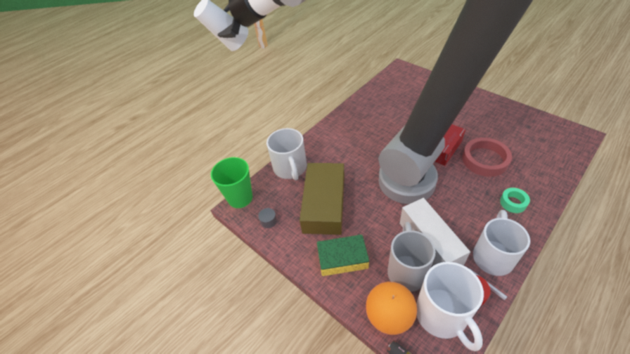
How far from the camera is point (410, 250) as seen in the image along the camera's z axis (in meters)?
0.66

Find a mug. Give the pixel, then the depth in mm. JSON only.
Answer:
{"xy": [412, 255], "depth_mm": 667}

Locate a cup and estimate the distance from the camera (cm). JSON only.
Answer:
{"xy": [219, 23], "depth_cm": 81.8}

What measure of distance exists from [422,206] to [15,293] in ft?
5.07

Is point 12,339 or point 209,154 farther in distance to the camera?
point 209,154

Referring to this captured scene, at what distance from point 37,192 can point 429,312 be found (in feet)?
6.16

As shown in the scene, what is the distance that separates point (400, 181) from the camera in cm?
72.1

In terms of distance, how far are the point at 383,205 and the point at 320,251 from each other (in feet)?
0.59

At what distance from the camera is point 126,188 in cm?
167.3

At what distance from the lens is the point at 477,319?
1.954ft

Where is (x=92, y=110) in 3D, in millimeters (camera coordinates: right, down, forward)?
(-1275, -381, 2090)

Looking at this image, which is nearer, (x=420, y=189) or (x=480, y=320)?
(x=480, y=320)

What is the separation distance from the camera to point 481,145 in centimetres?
83.1

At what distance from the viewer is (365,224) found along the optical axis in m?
0.73

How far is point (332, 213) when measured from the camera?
0.70 metres

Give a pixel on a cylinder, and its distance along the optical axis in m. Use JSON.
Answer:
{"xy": [267, 218], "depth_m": 0.733}

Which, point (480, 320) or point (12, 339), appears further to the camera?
point (12, 339)

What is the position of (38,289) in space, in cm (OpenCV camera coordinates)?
(-104.4, 42.3, 137.6)

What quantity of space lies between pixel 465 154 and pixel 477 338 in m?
0.42

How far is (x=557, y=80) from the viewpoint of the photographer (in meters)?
1.92
